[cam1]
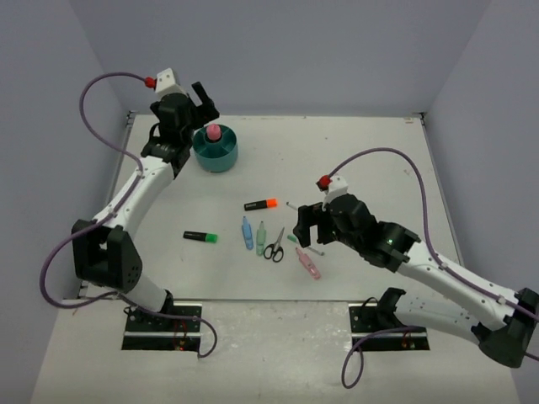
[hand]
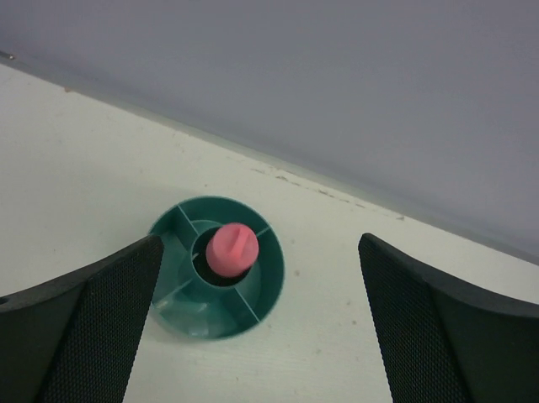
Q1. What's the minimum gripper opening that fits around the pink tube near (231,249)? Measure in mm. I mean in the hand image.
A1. About 51 mm.

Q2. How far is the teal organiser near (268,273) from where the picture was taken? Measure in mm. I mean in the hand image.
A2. About 371 mm.

